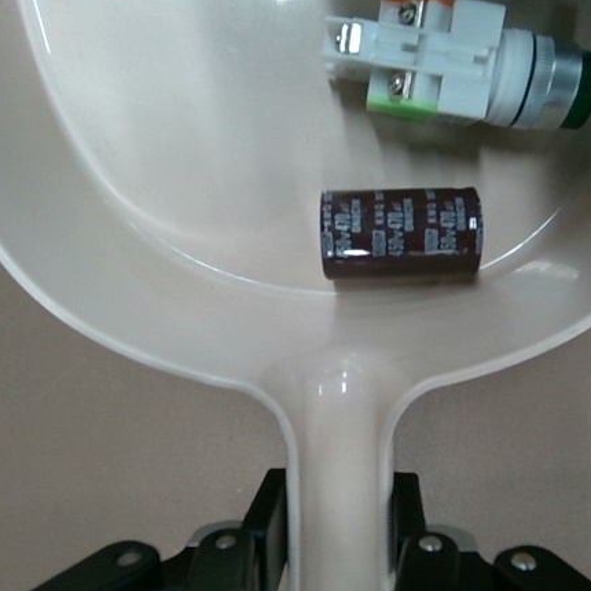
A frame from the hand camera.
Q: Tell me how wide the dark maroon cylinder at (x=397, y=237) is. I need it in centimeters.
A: 2.8 cm.
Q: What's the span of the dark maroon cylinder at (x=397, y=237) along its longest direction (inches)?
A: 2.0 in.
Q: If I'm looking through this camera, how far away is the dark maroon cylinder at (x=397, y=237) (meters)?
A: 0.169 m.
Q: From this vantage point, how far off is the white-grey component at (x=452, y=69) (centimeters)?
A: 16.0 cm.
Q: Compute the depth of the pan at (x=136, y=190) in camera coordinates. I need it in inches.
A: 7.1 in.
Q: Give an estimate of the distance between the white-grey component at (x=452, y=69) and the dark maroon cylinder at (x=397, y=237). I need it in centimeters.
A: 5.3 cm.
